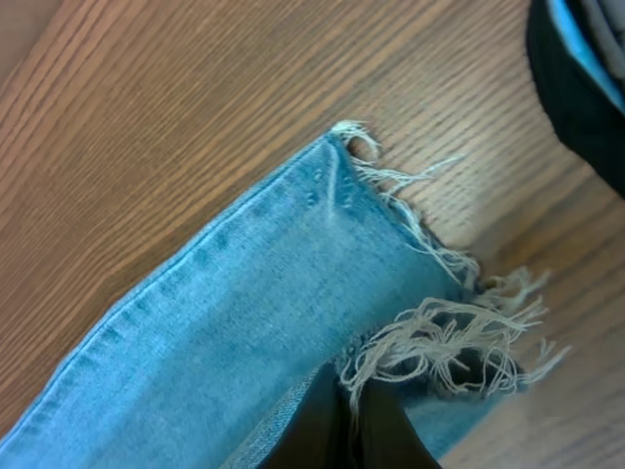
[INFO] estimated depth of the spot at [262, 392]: 0.22 m
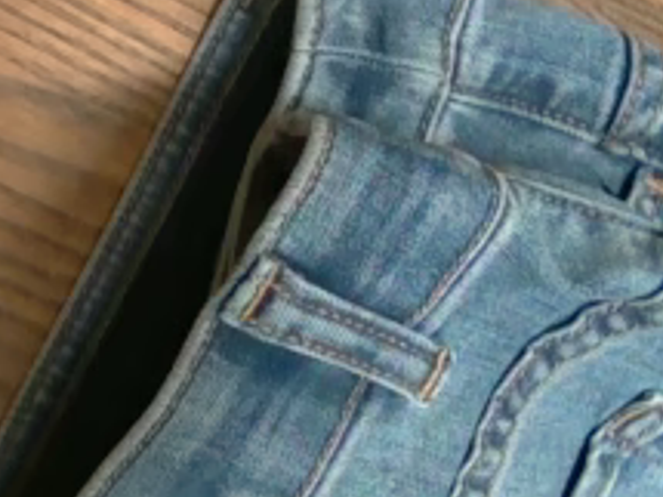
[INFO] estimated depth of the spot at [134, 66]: 0.21 m
